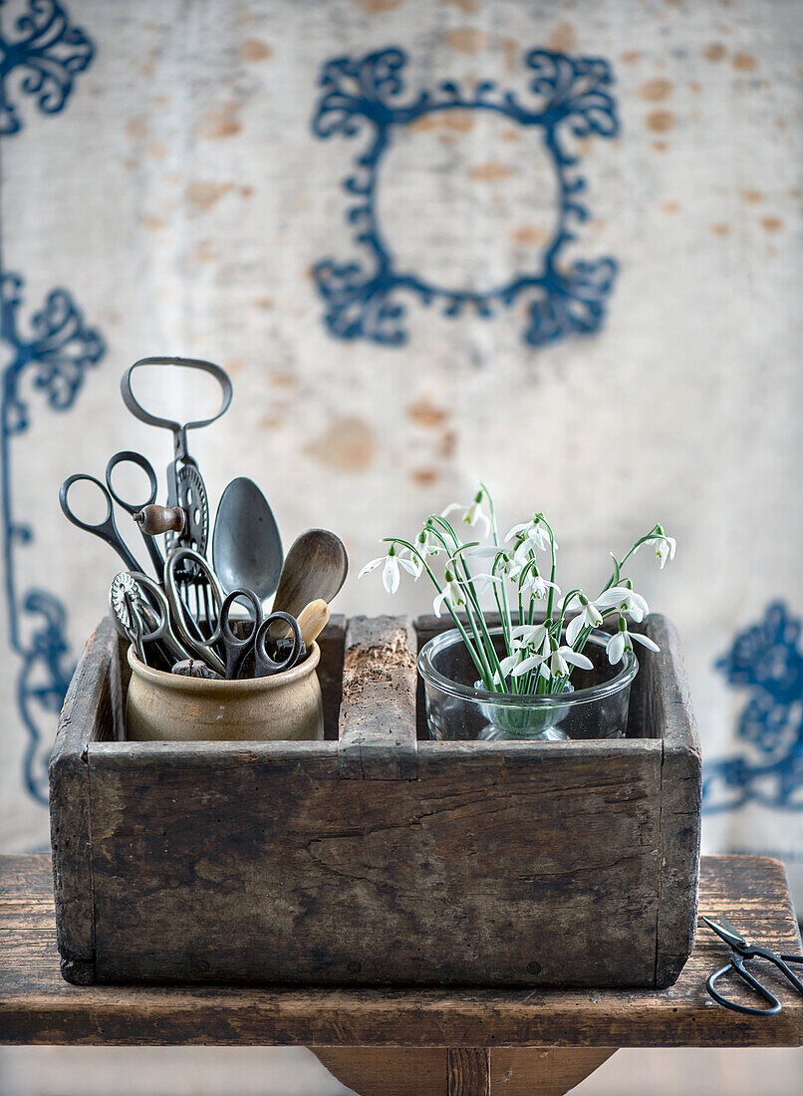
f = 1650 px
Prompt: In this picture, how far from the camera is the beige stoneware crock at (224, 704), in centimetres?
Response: 90.2 centimetres

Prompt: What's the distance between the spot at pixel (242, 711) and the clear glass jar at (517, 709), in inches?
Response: 6.0 inches

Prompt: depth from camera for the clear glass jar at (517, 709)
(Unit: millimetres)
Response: 920 millimetres

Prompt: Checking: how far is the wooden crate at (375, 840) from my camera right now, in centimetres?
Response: 87.6 centimetres

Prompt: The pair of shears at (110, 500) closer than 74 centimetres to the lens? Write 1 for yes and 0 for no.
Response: 0

